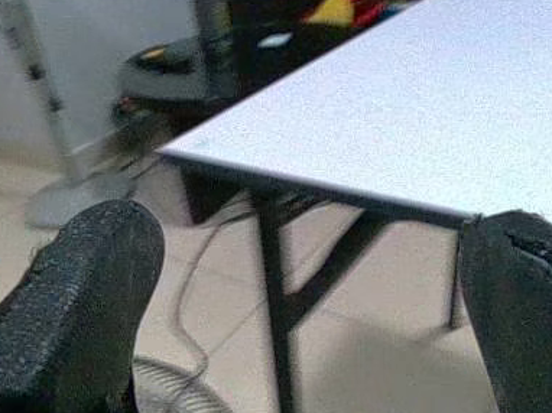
Question: Work out how far the surface at x=348, y=52 is from the camera's viewpoint. Report lengths in m. Return JSON.
Answer: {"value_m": 0.716}

Question: Give me the direct distance from the surface at x=191, y=166 to the surface at x=36, y=306. Report lengths in m. Return JSON.
Answer: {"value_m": 0.440}

Question: The surface at x=541, y=342 is how far from the camera, in m? Return JSON.
Answer: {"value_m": 0.075}

Question: Report the depth value at the surface at x=36, y=306. Report lengths in m. Return JSON.
Answer: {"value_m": 0.066}

Question: If I'm looking through this camera, how far away is the surface at x=356, y=236, in m? Return JSON.
Answer: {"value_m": 0.672}

Question: For this image, is the camera closer to the surface at x=494, y=159 or not, when compared with the surface at x=268, y=107? Return JSON.
Answer: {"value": true}

Question: is the camera less than 1 m away from the surface at x=191, y=166
Return JSON.
Answer: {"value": true}

Question: The surface at x=356, y=236 to the surface at x=541, y=342, how far, in m? Return JSON.
Answer: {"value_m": 0.599}

